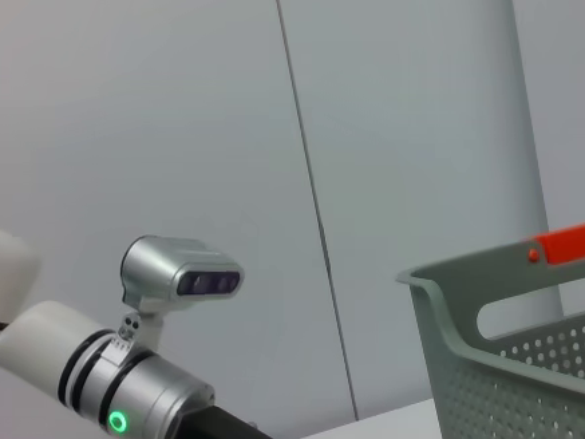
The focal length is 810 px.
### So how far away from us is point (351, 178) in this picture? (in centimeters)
Looks like 86.7cm.

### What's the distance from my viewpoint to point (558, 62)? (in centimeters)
Roughly 83.6cm from the viewpoint.

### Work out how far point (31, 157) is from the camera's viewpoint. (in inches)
About 30.2in from the camera.

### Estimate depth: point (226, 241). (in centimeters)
It's about 83.0cm away.

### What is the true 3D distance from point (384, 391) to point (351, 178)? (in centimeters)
They're about 23.8cm apart.

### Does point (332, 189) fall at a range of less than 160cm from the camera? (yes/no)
yes

